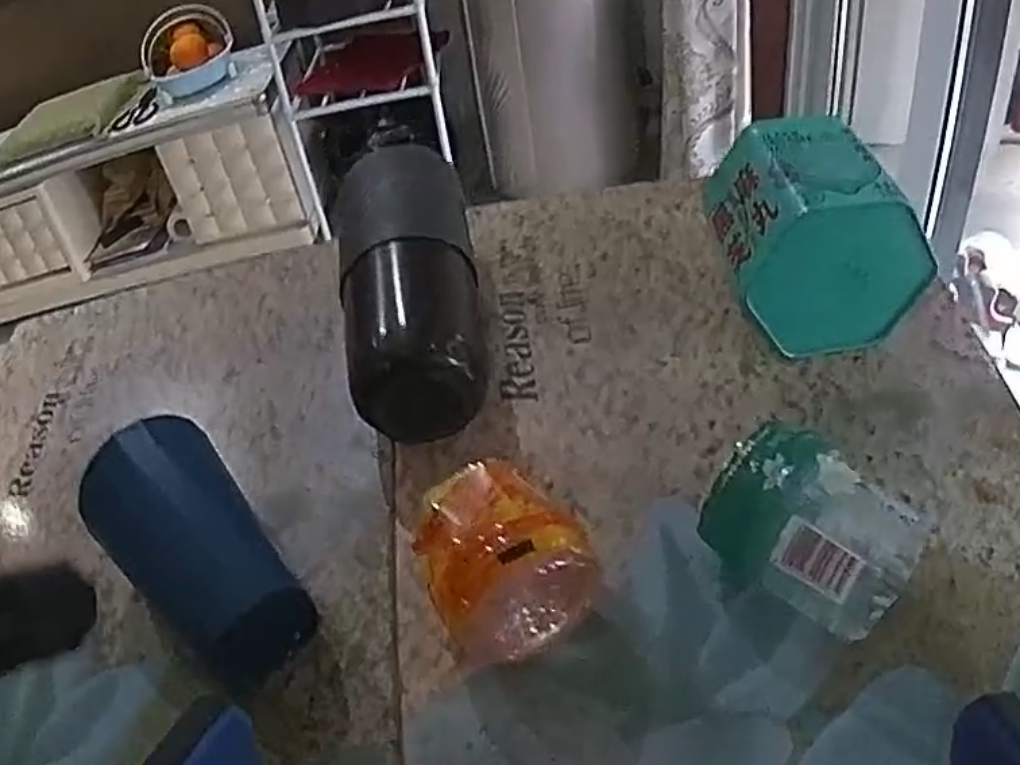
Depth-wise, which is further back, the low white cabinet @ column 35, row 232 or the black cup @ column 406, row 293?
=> low white cabinet
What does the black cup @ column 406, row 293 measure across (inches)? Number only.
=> 2.9
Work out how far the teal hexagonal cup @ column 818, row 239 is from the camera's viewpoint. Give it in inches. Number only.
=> 14.8
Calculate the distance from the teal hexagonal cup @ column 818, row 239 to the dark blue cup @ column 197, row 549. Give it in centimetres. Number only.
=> 31.0
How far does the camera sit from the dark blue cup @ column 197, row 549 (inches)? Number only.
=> 12.2
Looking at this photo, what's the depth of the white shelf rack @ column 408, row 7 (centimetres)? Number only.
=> 137.7
